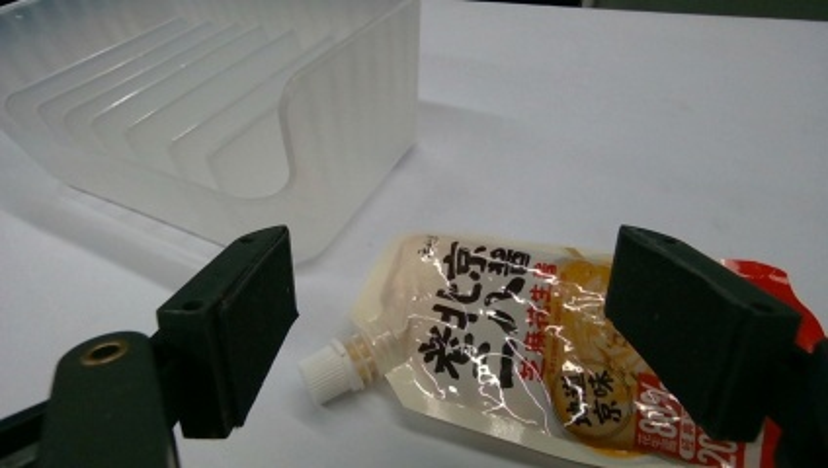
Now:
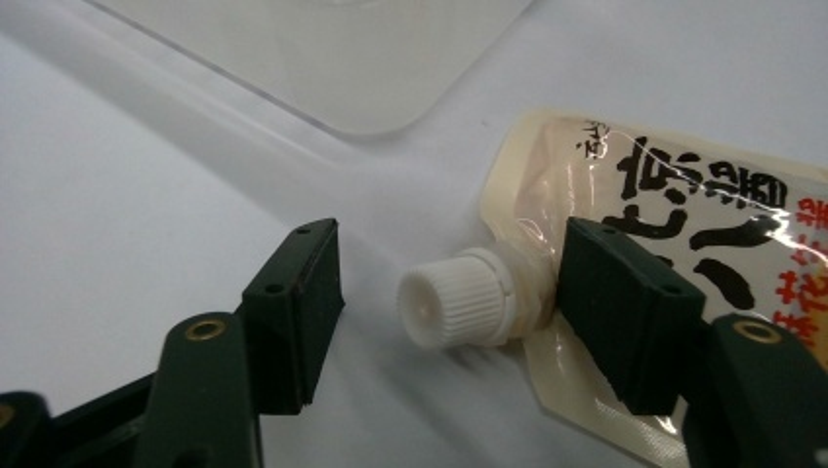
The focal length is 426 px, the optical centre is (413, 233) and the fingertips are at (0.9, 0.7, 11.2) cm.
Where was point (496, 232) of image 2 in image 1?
[354, 322]
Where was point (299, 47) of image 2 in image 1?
[246, 214]
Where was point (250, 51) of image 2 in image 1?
[214, 220]
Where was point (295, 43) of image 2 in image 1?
[243, 211]
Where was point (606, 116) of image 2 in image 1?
[444, 230]
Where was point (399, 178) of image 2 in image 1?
[314, 288]
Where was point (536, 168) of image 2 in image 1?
[394, 270]
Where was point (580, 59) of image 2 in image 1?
[432, 194]
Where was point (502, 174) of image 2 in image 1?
[375, 277]
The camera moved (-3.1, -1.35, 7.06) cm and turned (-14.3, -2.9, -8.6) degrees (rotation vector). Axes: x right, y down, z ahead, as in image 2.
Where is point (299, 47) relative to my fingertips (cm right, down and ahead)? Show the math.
Same point in image 1: (246, 214)
Lens distortion: small
Without the rotation = (246, 214) rotated by (14.3, 2.9, 8.6) degrees = (276, 81)
Parallax in y = 81 - 47 = 34 px
Pixels from centre = 81 - 233 = -152 px
Depth = (focal length * move down - pixels from centre * move ahead) / parallax = (426 * (-1.35) - (-152) * 7.06) / 34 = (-575.1 - (-1073.12)) / 34 = 498.02 / 34 = 14.6 cm
Right of the camera = (x - centre x) * depth / focal length = (299 - 413) * 14.6 / 426 = -3.9 cm
Down from the camera = (y - centre y) * depth / focal length = (47 - 233) * 14.6 / 426 = -6.4 cm
From the fingertips = (right, down, depth) - fingertips = (-3.9, -6.4, 14.6) - (0.9, 0.7, 11.2) = (-4.8, -7.1, 3.4) cm
Between the fingers? no
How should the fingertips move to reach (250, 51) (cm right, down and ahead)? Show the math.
Same point in image 1: (214, 220)
Lens distortion: small
Without the rotation = (214, 220) rotated by (14.3, 2.9, 8.6) degrees = (243, 83)
Parallax in y = 83 - 51 = 32 px
Pixels from centre = 83 - 233 = -150 px
Depth = (focal length * move down - pixels from centre * move ahead) / parallax = (426 * (-1.35) - (-150) * 7.06) / 32 = (-575.1 - (-1059)) / 32 = 483.9 / 32 = 15.1 cm
Right of the camera = (x - centre x) * depth / focal length = (250 - 413) * 15.1 / 426 = -5.8 cm
Down from the camera = (y - centre y) * depth / focal length = (51 - 233) * 15.1 / 426 = -6.5 cm
From the fingertips = (right, down, depth) - fingertips = (-5.8, -6.5, 15.1) - (0.9, 0.7, 11.2) = (-6.7, -7.2, 3.9) cm
Between the fingers? no
